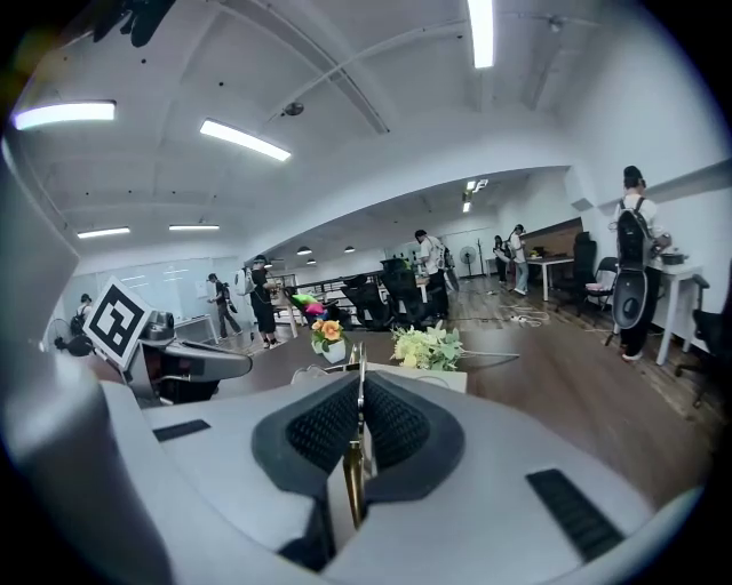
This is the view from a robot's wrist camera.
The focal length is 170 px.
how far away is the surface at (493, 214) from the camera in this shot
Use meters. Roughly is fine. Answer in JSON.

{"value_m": 3.8}

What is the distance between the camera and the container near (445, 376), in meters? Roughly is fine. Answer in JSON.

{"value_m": 0.3}

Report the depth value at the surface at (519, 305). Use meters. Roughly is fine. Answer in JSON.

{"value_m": 2.4}

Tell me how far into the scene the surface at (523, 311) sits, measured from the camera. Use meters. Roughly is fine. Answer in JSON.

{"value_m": 2.2}

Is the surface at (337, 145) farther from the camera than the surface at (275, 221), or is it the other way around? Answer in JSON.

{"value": "surface at (275, 221)"}

